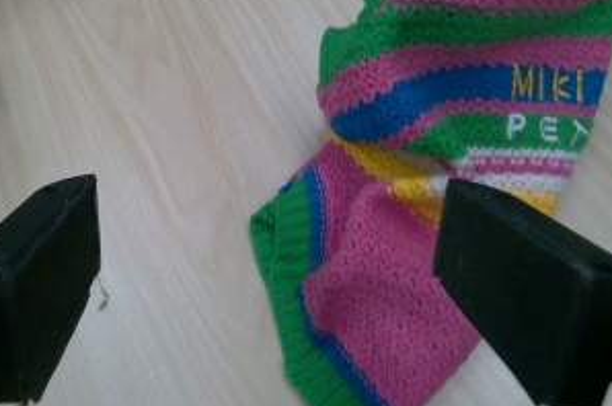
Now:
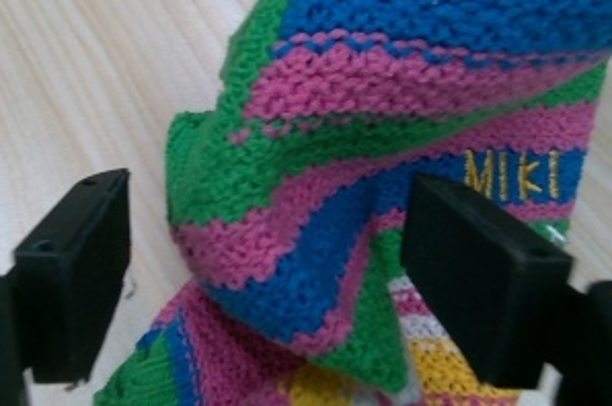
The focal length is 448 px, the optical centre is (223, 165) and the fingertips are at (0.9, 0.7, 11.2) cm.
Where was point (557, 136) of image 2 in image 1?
[582, 59]
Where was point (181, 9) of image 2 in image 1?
out of view
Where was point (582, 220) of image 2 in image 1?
[601, 124]
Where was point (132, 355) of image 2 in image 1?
[278, 196]
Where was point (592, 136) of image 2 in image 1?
[610, 64]
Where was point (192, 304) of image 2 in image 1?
[322, 157]
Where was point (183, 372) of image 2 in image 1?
[315, 197]
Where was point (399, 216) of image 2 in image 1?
[466, 104]
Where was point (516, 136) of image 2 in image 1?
[551, 56]
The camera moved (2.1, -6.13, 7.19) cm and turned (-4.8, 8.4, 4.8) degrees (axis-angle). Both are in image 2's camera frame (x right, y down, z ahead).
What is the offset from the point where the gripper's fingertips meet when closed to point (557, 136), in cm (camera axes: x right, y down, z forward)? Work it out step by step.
Match in image 1: (582, 59)
Lens distortion: small
With the camera's turn undone = (582, 59) rotated by (4.8, -8.4, -4.8) degrees = (482, 6)
Disparity in y = 6 - 136 = -130 px
Pixels from centre = 6 - 165 = -159 px
Depth = (focal length * move down - pixels from centre * move ahead) / disparity = (448 * (-6.13) - (-159) * 7.19) / (-130) = (-2746.24 - (-1143.21)) / (-130) = -1603.03 / (-130) = 12.3 cm
Right of the camera ~ 9.3 cm
Down from the camera ~ -0.8 cm
Offset = (right, down, depth) - fingertips = (9.3, -0.8, 12.3) - (0.9, 0.7, 11.2) = (8.4, -1.5, 1.1) cm
Between the fingers? no
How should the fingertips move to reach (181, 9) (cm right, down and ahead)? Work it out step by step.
Match in image 1: out of view, so can't triangulate
Estimated depth ~ 17.2 cm
Right of the camera = (x - centre x) * depth / focal length = (181 - 223) * 17.2 / 448 = -1.6 cm
Down from the camera = (y - centre y) * depth / focal length = (9 - 165) * 17.2 / 448 = -6.0 cm
Offset = (right, down, depth) - fingertips = (-1.6, -6.0, 17.2) - (0.9, 0.7, 11.2) = (-2.5, -6.7, 6.0) cm
Between the fingers? no
